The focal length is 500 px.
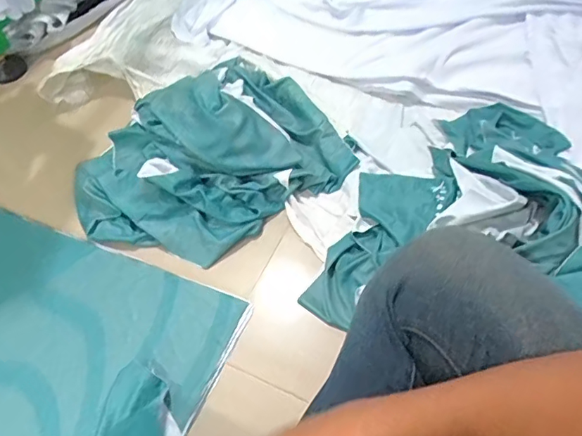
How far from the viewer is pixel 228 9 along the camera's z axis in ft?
3.572

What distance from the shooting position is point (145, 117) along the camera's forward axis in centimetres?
82.6

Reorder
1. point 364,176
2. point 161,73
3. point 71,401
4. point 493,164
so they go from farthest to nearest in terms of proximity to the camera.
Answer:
point 161,73 > point 364,176 > point 493,164 > point 71,401

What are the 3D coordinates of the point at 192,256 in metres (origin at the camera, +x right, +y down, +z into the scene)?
(-0.148, 0.058, 0.750)

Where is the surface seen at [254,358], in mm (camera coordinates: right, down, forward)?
(-48, 186, 659)

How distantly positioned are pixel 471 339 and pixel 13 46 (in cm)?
102.5

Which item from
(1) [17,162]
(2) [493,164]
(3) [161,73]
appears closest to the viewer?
(2) [493,164]

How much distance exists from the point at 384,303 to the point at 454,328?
2.50 inches

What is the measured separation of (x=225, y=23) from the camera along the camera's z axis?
3.685 ft

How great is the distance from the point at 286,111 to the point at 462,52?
348 millimetres

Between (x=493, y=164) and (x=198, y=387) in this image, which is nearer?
(x=198, y=387)

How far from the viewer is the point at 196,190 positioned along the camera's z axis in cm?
76.0

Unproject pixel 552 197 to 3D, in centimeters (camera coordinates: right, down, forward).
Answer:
(33.5, -2.7, 63.9)

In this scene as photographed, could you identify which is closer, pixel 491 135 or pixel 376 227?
pixel 376 227

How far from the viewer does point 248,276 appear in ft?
2.380

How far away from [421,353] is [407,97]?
0.569 meters

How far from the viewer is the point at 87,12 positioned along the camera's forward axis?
3.750 ft

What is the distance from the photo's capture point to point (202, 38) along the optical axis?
103.2cm

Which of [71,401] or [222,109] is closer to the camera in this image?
[71,401]

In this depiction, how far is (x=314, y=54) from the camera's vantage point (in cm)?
103.5

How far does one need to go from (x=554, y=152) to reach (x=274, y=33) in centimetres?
60.5

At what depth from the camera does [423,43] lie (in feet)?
2.948

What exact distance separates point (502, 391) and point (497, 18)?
2.641 ft
